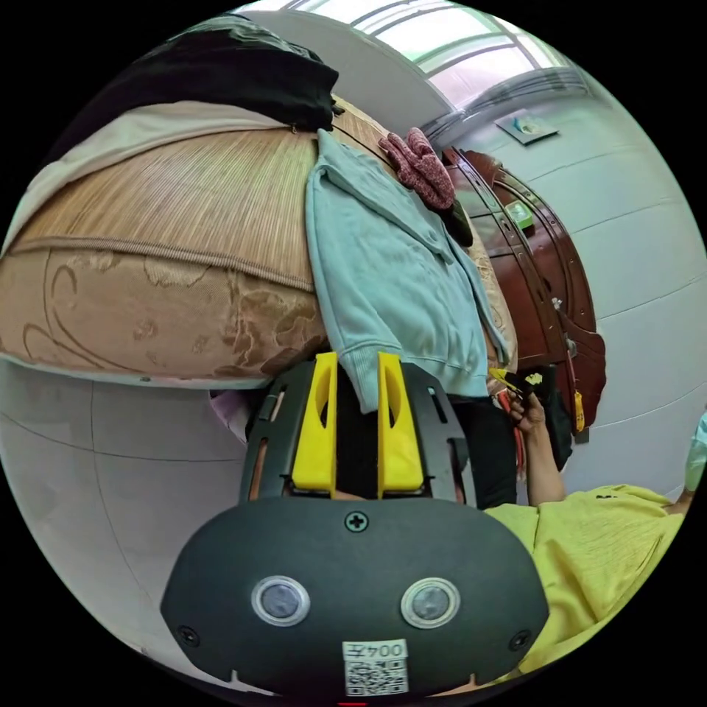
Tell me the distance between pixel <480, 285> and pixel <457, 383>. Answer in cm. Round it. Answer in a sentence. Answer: The distance separating pixel <480, 285> and pixel <457, 383> is roughly 55 cm.
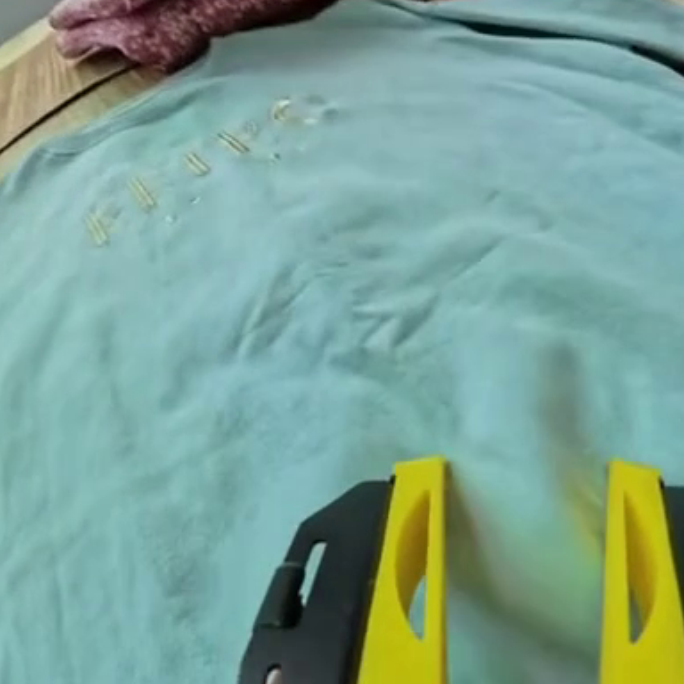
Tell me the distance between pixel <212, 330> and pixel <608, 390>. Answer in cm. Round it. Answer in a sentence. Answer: The distance separating pixel <212, 330> and pixel <608, 390> is roughly 20 cm.
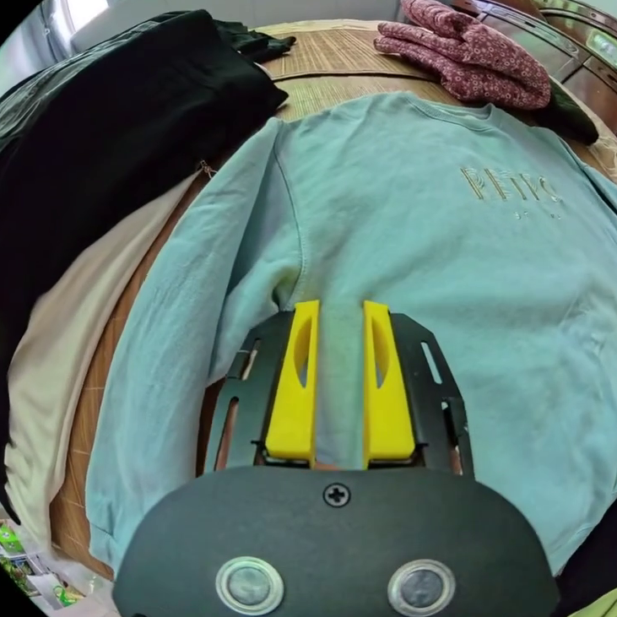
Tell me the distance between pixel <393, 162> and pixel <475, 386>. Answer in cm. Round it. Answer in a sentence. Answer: The distance separating pixel <393, 162> and pixel <475, 386> is roughly 27 cm.
